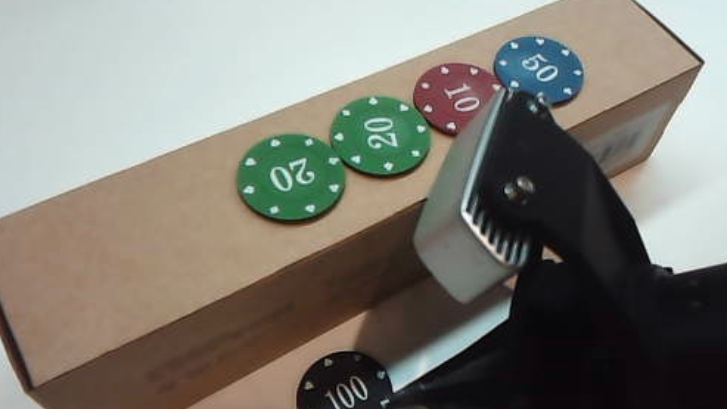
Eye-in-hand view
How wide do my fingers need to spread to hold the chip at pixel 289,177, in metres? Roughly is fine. approximately 0.04 metres
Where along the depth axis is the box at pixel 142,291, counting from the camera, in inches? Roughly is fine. approximately 8 inches
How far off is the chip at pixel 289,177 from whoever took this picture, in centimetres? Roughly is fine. approximately 24 centimetres
